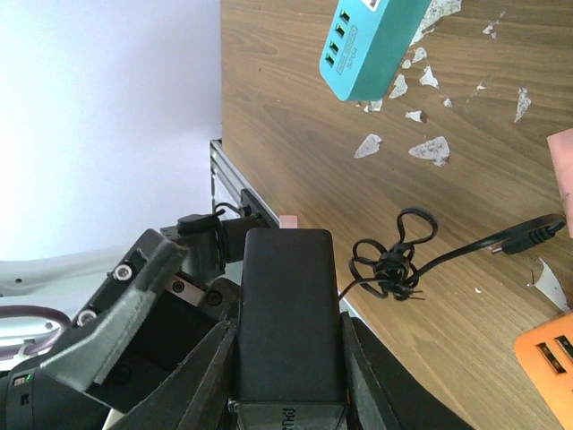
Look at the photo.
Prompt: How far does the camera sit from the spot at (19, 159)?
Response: 23.7 in

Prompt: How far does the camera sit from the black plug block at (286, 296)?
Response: 3.5 in

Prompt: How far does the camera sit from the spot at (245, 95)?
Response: 20.7 in

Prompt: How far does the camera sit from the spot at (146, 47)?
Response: 23.6 in

